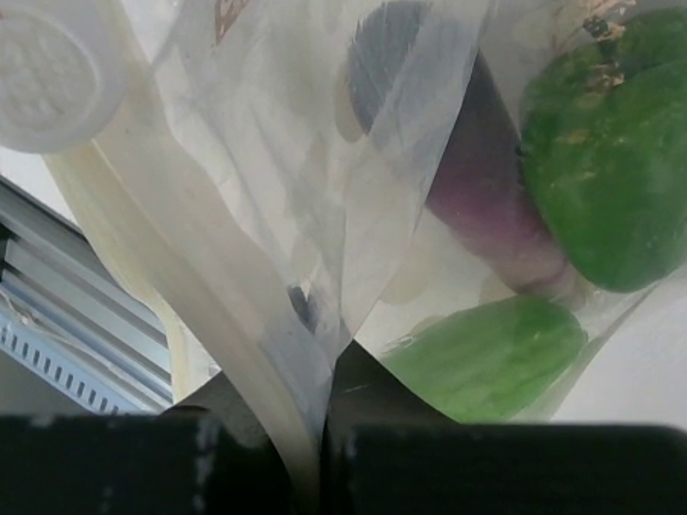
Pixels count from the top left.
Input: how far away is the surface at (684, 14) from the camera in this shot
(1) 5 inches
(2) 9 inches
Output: (2)
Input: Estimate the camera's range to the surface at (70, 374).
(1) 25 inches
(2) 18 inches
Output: (2)
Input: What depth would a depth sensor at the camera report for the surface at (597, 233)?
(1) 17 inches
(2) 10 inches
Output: (2)
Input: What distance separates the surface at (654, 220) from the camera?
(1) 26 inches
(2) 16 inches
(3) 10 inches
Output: (3)
